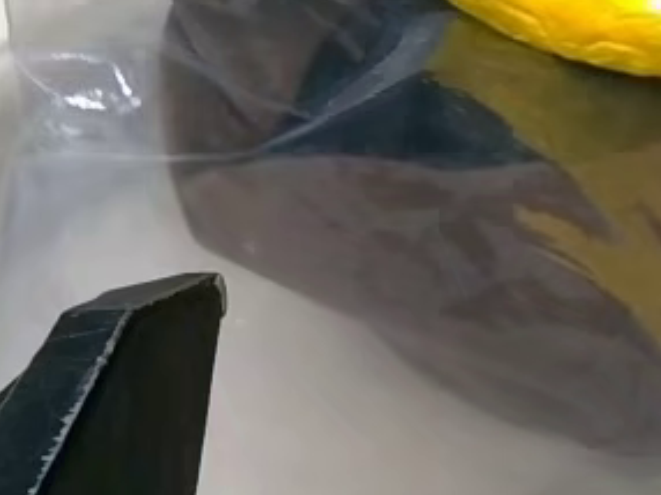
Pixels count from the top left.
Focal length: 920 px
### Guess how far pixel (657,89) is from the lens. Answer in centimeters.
I'd estimate 20.7cm.

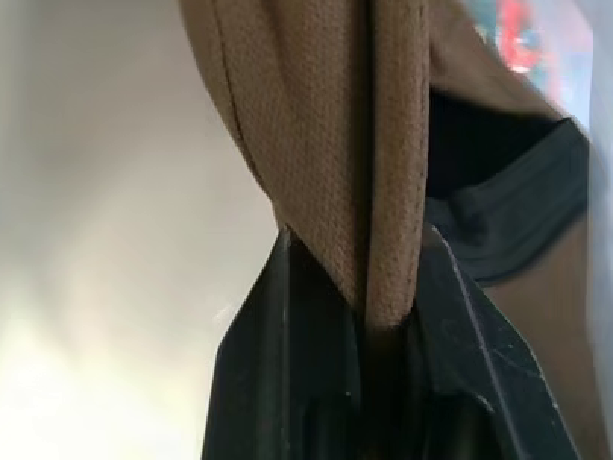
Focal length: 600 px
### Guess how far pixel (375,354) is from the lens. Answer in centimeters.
I'd estimate 6.7cm.

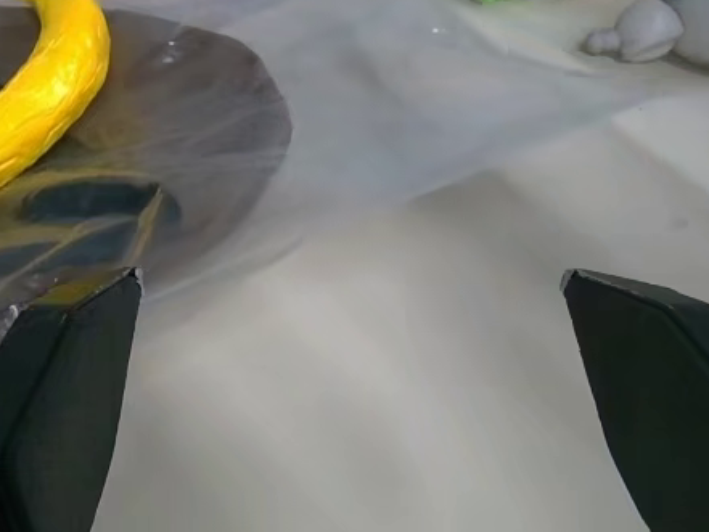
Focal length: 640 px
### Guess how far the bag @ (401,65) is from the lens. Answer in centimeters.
I'd estimate 35.8cm.

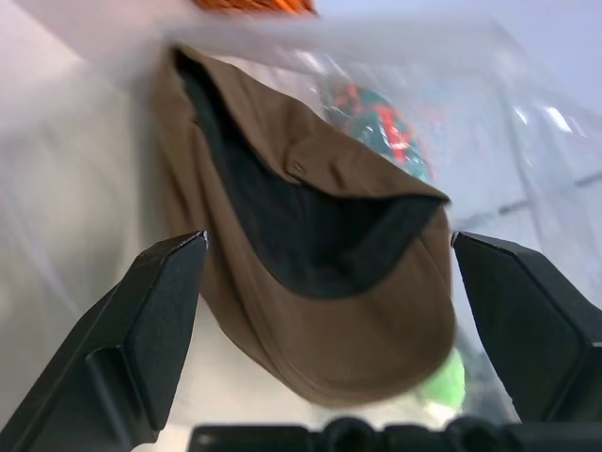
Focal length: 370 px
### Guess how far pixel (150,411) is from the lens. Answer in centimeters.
I'd estimate 6.9cm.

